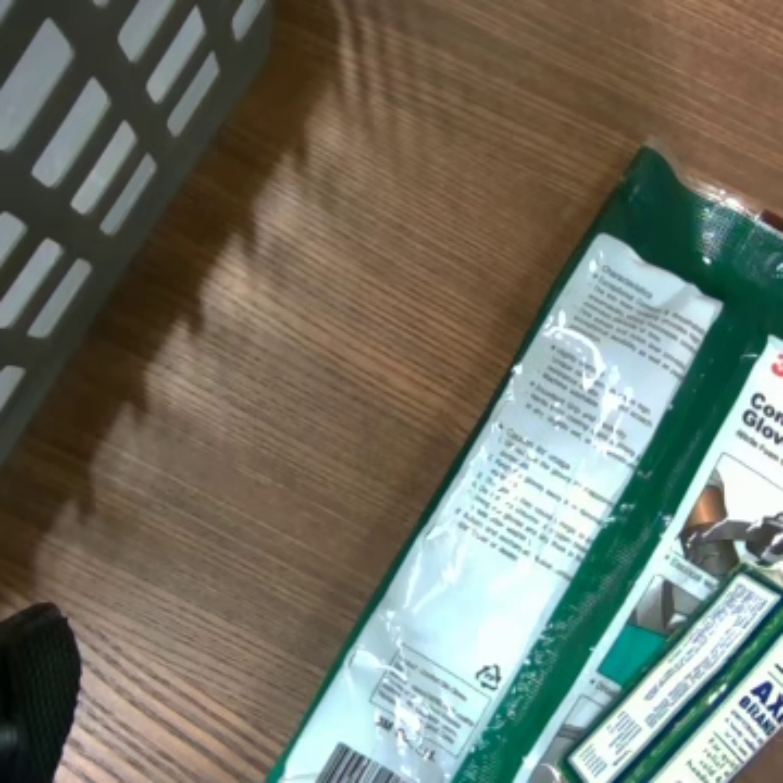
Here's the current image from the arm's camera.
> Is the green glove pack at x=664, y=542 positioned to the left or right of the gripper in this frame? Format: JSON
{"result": "right"}
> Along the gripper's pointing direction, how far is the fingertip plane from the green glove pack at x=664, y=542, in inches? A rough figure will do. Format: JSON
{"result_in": 5}
